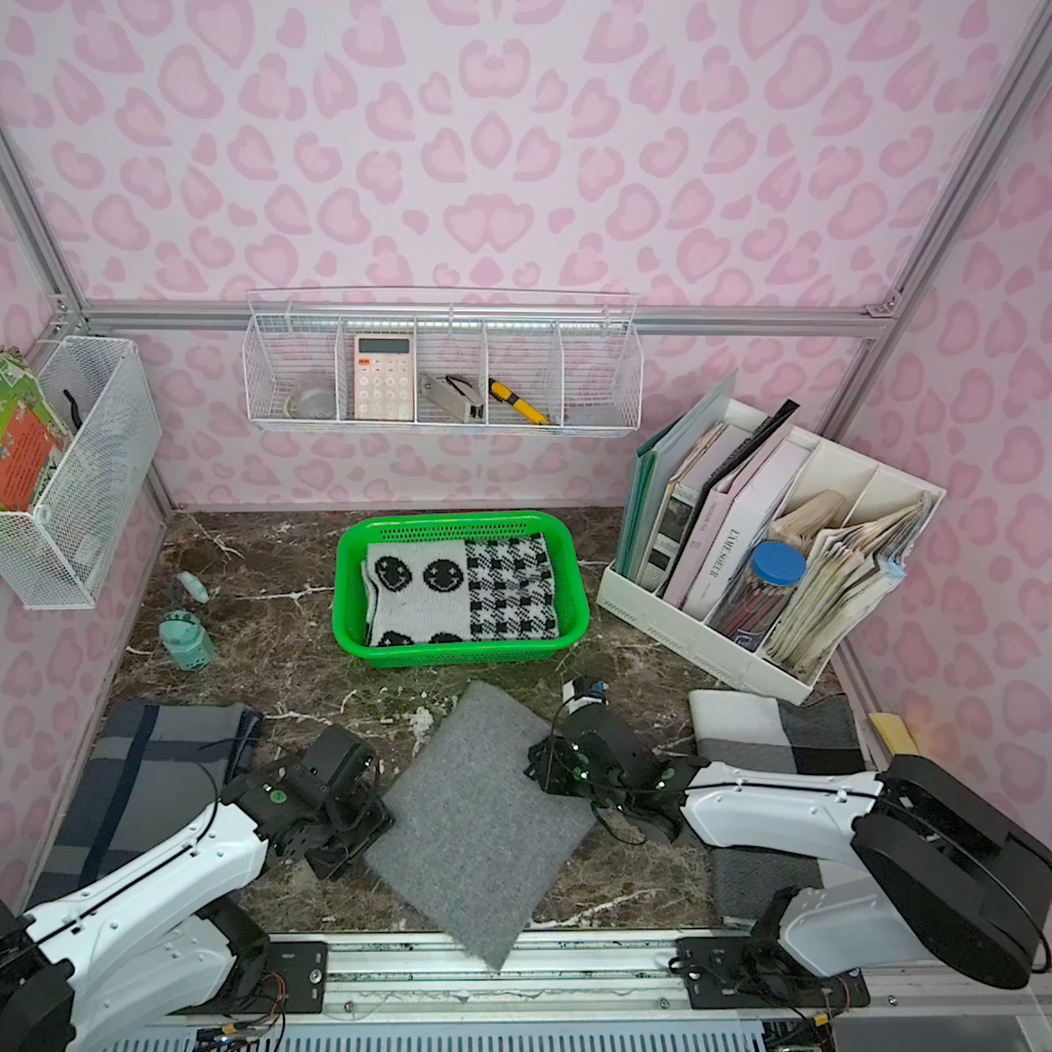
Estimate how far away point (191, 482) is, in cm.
122.9
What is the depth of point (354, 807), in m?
0.758
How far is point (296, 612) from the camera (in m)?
1.086
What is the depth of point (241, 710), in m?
0.936
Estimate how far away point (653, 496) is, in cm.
90.2
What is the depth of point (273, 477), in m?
1.231
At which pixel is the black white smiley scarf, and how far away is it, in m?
(501, 587), 1.049 m
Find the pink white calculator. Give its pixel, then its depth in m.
(378, 395), 0.970 m
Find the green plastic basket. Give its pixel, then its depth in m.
(571, 583), 1.019 m
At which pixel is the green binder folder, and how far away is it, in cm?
(659, 460), 85.0 cm
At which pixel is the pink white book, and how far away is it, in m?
(699, 580), 0.988 m
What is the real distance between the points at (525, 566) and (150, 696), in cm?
61.3
